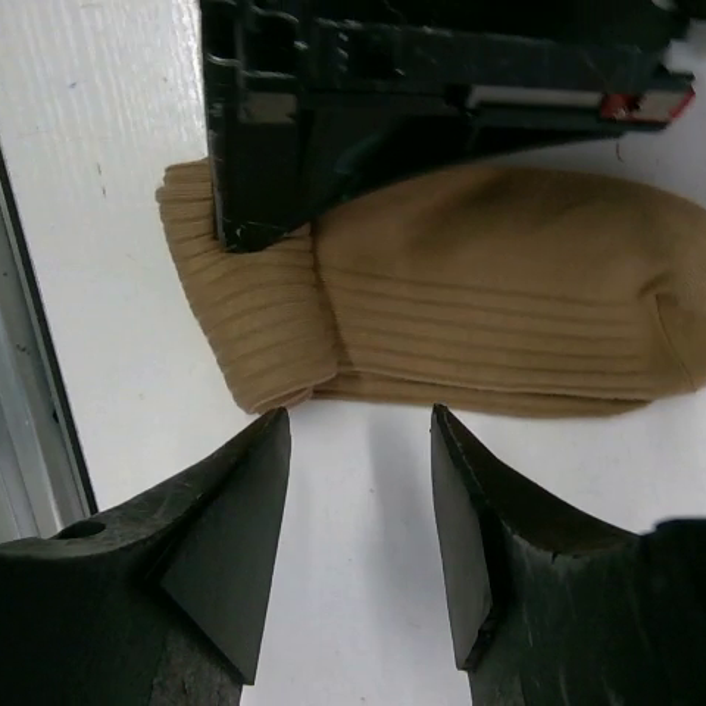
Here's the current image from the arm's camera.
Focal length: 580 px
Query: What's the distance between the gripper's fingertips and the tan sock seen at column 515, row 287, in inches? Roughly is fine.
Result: 3
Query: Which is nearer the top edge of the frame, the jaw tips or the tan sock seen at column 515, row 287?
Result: the tan sock seen at column 515, row 287
